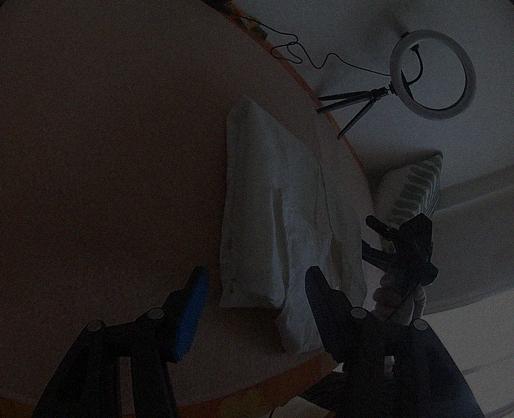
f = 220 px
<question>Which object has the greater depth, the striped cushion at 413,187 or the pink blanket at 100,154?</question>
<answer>the striped cushion</answer>
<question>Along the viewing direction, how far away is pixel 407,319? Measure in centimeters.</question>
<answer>around 25.7 centimetres</answer>
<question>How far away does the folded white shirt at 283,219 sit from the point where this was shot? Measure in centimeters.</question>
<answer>around 15.6 centimetres</answer>
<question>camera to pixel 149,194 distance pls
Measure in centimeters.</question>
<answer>around 13.1 centimetres</answer>
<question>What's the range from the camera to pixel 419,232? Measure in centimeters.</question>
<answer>around 29.8 centimetres</answer>
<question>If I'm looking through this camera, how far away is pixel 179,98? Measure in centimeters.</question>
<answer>around 16.7 centimetres</answer>
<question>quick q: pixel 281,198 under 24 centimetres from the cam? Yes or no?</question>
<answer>yes</answer>
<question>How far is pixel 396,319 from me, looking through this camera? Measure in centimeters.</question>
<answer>around 26.5 centimetres</answer>
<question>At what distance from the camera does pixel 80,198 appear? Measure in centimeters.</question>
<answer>around 9.5 centimetres</answer>
